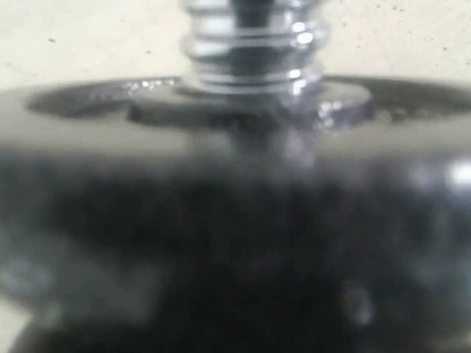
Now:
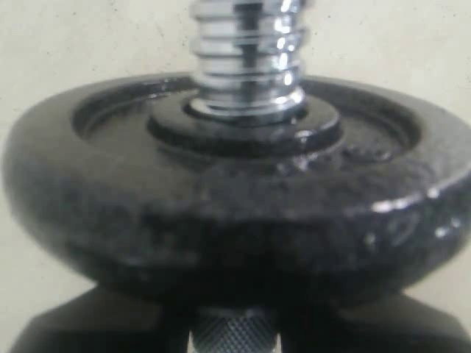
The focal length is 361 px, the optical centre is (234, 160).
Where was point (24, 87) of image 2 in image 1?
out of view
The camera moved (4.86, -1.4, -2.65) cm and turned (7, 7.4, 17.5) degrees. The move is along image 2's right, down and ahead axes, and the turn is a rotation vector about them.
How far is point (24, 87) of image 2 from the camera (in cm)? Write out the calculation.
Same point in image 1: out of view, so can't triangulate
Depth ~ 20.2 cm
